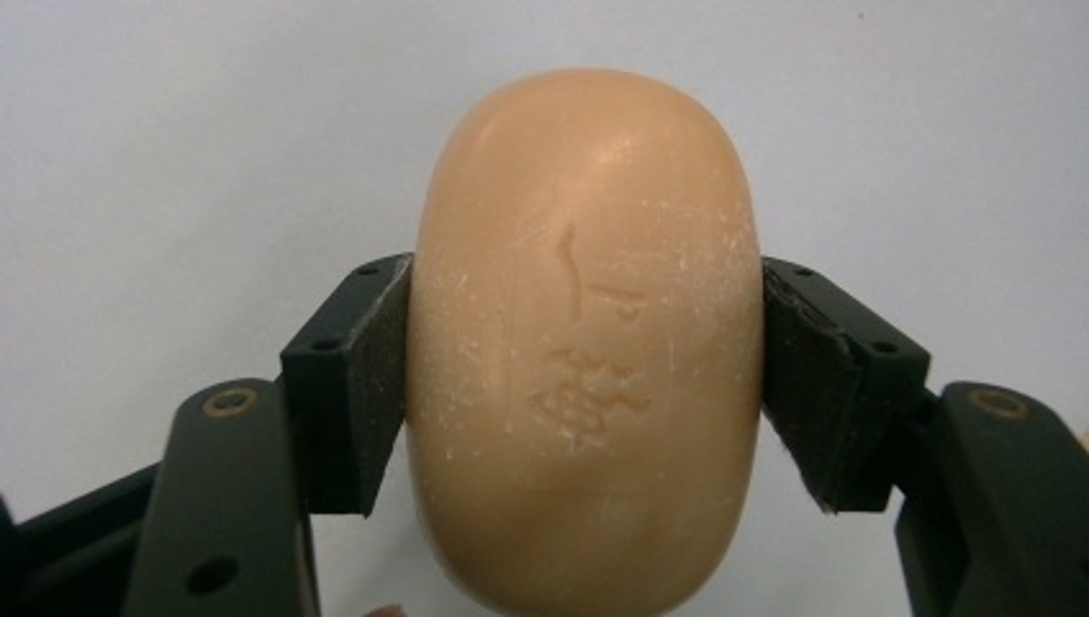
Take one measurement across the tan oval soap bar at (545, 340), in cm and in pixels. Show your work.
Real span ≈ 5.7 cm
Opposite edges: (408, 337), (760, 347)
Span in the image = √((760 - 408)² + (347 - 337)²) = 352 px
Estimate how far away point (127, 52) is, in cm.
16.3
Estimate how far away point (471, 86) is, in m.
0.168
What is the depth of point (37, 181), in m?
0.155
